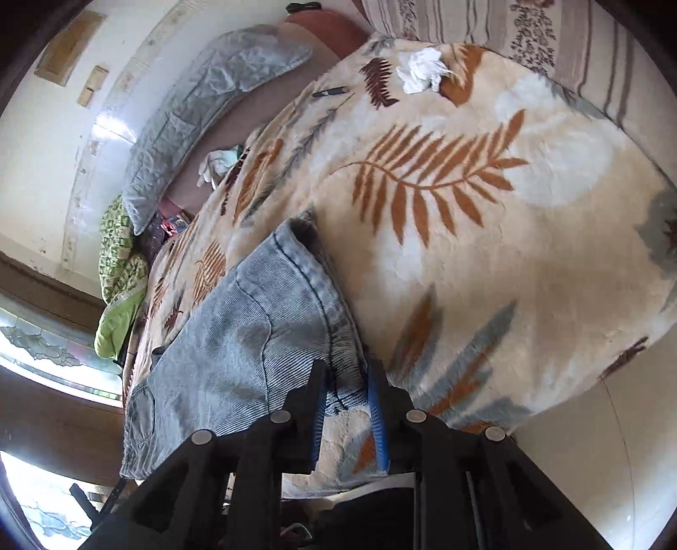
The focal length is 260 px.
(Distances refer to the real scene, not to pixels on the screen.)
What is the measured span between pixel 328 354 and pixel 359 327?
37 millimetres

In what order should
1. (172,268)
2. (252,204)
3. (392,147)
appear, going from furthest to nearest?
(172,268) → (252,204) → (392,147)

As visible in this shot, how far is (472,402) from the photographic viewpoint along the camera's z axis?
0.122m

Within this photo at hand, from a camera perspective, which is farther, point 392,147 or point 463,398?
point 392,147

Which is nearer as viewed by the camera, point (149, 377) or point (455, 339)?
point (455, 339)

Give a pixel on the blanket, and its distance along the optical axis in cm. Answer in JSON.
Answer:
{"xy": [486, 254], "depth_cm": 13.2}

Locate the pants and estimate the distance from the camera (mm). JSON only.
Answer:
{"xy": [237, 338], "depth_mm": 207}

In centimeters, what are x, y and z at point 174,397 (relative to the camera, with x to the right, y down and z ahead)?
(-23.1, 13.4, 28.4)

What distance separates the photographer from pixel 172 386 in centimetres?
29.3

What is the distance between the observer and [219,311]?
0.723ft

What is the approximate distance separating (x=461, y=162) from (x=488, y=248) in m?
0.073

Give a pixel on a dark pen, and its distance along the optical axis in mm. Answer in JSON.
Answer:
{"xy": [329, 92], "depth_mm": 346}

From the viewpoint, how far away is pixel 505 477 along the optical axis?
4.7 cm

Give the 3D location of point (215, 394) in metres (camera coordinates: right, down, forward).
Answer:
(-0.123, 0.091, 0.216)

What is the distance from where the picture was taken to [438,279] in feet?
0.488

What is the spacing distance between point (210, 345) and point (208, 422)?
0.259 feet

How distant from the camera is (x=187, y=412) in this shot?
0.252 m

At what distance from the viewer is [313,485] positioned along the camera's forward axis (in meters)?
0.170

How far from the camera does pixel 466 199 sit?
0.480 feet

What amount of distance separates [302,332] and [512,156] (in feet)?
0.610
